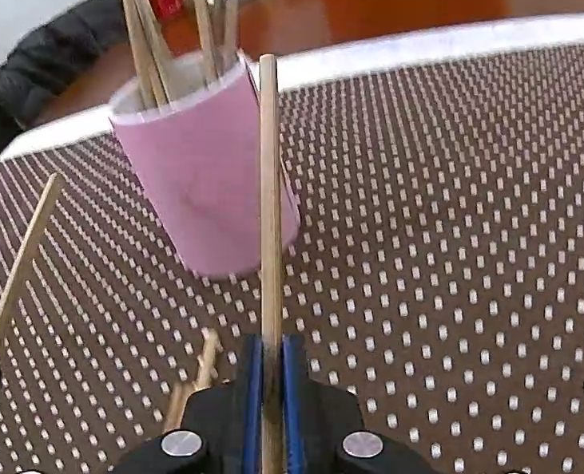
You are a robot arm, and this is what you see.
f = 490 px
The camera sees the point at [432, 268] at a depth of 0.25 m.
The point at [304, 398] appears at a camera distance of 0.10 m.
The scene depth at the point at [37, 423] is 0.24 m.
The point at [37, 423] and the point at [304, 398] are 0.22 m apart.
From where the picture was taken, the point at [133, 132] is about 0.23 m away.
The point at [301, 209] has a depth from the camera of 0.32 m.
